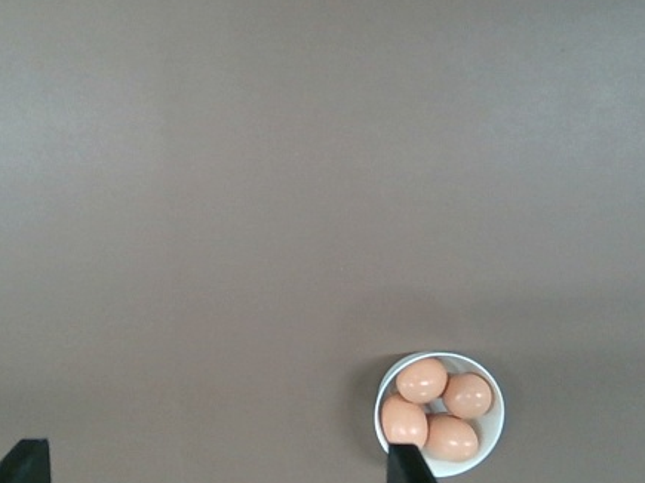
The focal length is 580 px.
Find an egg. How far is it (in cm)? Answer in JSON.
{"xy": [401, 418], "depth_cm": 51.9}
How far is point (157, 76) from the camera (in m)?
0.540
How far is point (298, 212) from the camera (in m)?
0.551
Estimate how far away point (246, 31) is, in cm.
53.4
